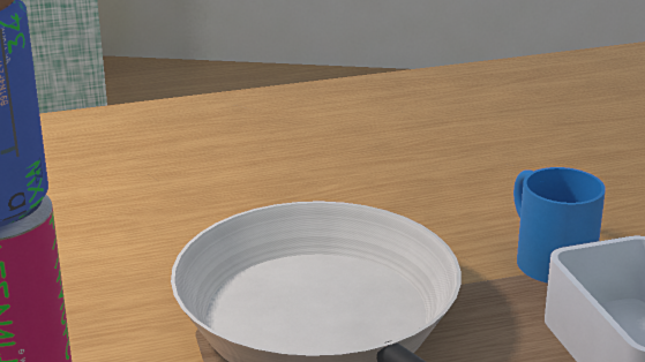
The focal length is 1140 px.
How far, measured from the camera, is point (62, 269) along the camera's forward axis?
1039mm

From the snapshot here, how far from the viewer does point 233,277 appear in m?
1.016

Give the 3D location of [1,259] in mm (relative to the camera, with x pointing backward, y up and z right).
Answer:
(-508, -35, -142)

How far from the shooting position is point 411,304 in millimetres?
976

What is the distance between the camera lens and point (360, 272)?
1.023m

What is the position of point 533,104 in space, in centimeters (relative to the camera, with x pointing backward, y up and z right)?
(-137.0, 9.2, 25.4)

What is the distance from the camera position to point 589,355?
0.888 meters

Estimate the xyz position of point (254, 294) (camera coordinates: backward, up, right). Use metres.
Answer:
(-0.991, -0.099, -0.059)

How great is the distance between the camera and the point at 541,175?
3.393 ft

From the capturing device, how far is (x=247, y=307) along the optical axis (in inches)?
38.34

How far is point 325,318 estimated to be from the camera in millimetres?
958

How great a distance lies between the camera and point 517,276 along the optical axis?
1.024 m
